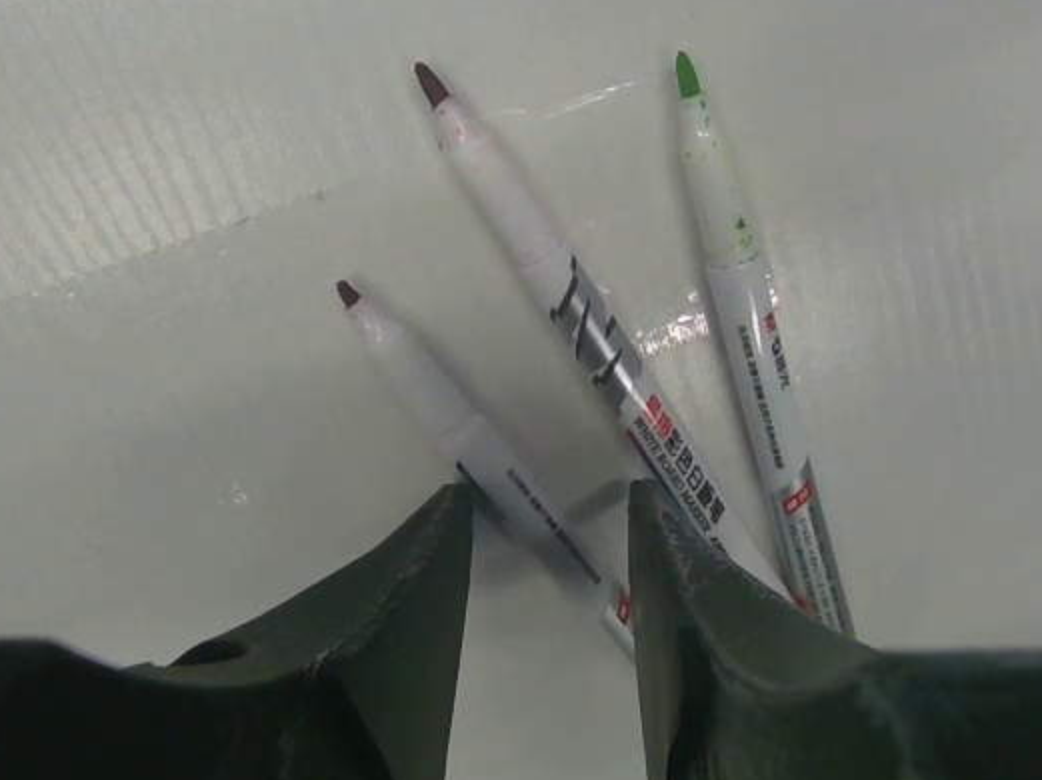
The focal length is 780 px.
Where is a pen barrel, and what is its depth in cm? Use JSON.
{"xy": [739, 289], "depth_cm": 13.8}
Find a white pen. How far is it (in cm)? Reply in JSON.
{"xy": [535, 249], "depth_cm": 13.1}
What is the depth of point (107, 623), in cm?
14.5
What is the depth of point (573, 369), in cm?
14.4
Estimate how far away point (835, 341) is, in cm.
15.2
